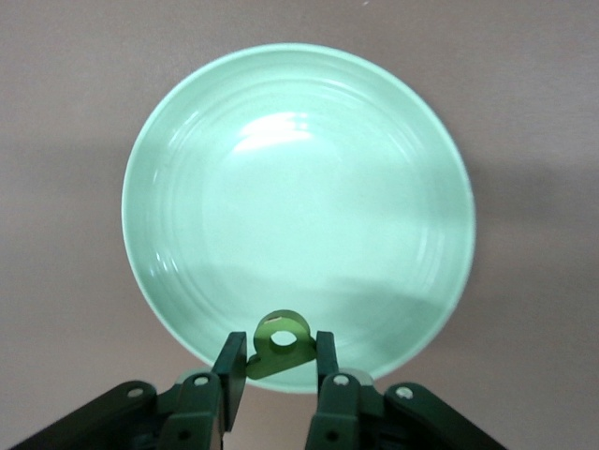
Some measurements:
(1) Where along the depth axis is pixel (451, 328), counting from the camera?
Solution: ~9.1in
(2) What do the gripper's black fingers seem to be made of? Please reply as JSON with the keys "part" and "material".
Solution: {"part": "gripper fingers", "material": "plastic"}
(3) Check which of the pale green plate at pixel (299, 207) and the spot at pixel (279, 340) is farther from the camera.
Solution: The pale green plate
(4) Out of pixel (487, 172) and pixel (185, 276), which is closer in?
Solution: Pixel (487, 172)
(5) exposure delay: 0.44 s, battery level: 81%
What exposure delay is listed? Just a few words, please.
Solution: 0.44 s
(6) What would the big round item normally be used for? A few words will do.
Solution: Serving or eating food
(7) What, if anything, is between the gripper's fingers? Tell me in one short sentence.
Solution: The gripper is holding a small green piece with a round hole in it.
